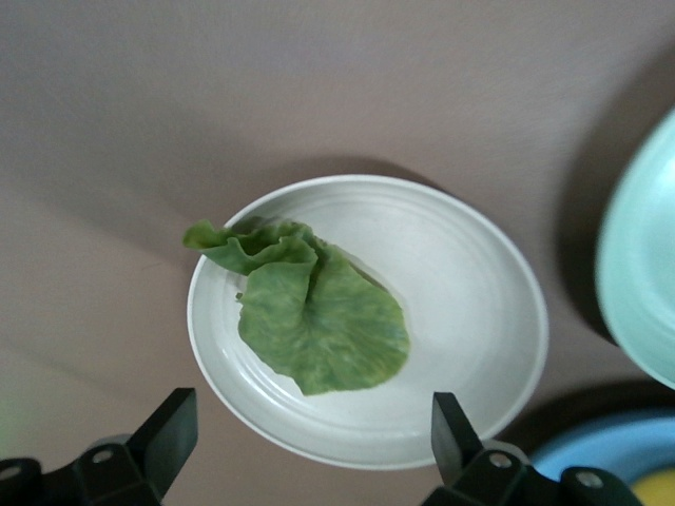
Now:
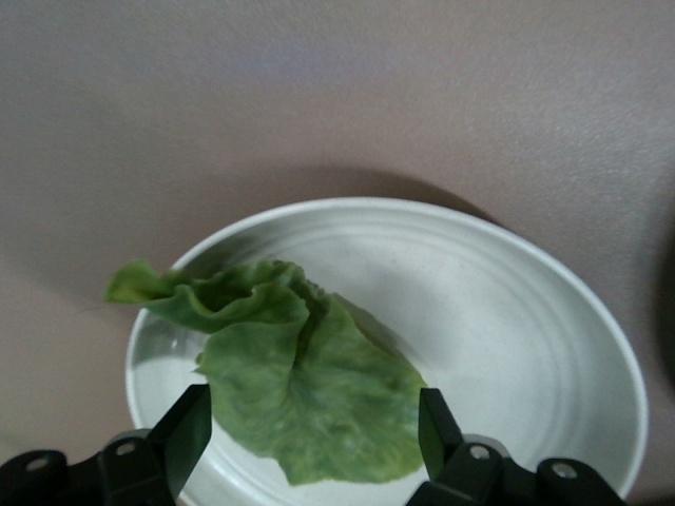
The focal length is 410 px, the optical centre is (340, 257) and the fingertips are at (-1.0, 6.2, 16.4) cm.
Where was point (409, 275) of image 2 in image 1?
[387, 230]
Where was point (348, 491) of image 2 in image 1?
[347, 399]
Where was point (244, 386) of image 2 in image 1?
[272, 311]
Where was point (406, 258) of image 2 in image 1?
[384, 218]
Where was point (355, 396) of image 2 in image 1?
[351, 321]
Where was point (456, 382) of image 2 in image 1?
[423, 307]
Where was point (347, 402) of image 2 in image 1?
[345, 326]
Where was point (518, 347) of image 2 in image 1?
[464, 280]
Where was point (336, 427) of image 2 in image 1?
[338, 346]
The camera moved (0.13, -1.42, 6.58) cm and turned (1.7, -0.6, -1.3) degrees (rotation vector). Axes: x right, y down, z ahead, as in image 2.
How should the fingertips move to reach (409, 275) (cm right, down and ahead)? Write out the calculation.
Match in image 1: (387, 230)
Lens distortion: small
Corrected for the turn = (387, 230) rotated by (-1.7, 0.6, 1.3) degrees = (392, 243)
Shift in y = 243 - 275 = -32 px
Pixels from centre = 243 - 257 = -14 px
Depth = (focal length * move down - pixels from centre * move ahead) / shift = (410 * (-1.42) - (-14) * 6.58) / (-32) = (-582.2 - (-92.12)) / (-32) = -490.08 / (-32) = 15.3 cm
Right of the camera = (x - centre x) * depth / focal length = (409 - 340) * 15.3 / 410 = 2.6 cm
Down from the camera = (y - centre y) * depth / focal length = (275 - 257) * 15.3 / 410 = 0.7 cm
Offset = (right, down, depth) - fingertips = (2.6, 0.7, 15.3) - (-1.0, 6.2, 16.4) = (3.6, -5.5, -1.1) cm
Between the fingers? no
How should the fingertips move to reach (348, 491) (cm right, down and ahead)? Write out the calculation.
Match in image 1: (347, 399)
Lens distortion: small
Corrected for the turn = (347, 399) rotated by (-1.7, 0.6, 1.3) degrees = (348, 413)
Shift in y = 413 - 491 = -78 px
Pixels from centre = 413 - 257 = 156 px
Depth = (focal length * move down - pixels from centre * move ahead) / shift = (410 * (-1.42) - 156 * 6.58) / (-78) = (-582.2 - 1026.48) / (-78) = -1608.68 / (-78) = 20.6 cm
Right of the camera = (x - centre x) * depth / focal length = (348 - 340) * 20.6 / 410 = 0.4 cm
Down from the camera = (y - centre y) * depth / focal length = (491 - 257) * 20.6 / 410 = 11.8 cm
Offset = (right, down, depth) - fingertips = (0.4, 11.8, 20.6) - (-1.0, 6.2, 16.4) = (1.4, 5.6, 4.2) cm
Between the fingers? no
